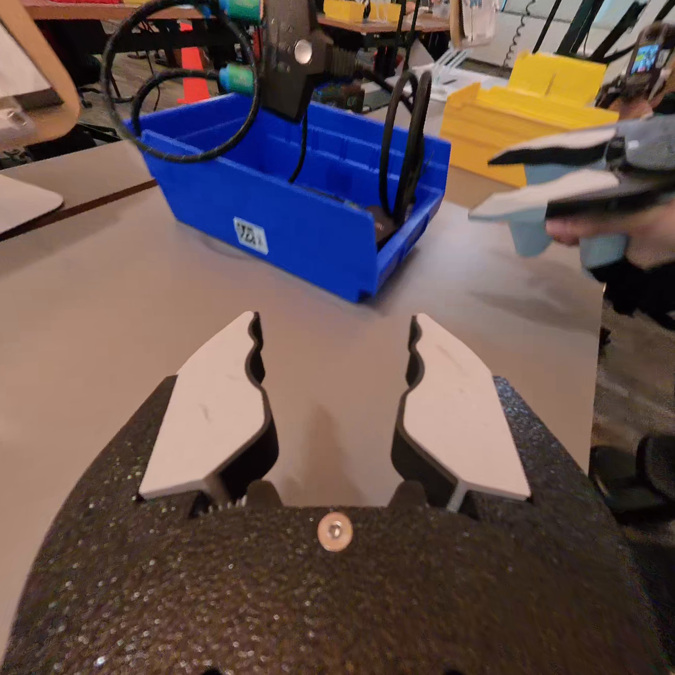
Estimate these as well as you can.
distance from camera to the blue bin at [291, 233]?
26.6cm
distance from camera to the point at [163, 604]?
4.1cm
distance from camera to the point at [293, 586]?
4.3cm
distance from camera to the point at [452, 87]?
102.9cm
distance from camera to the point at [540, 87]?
100.8cm
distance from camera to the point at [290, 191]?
22.8cm
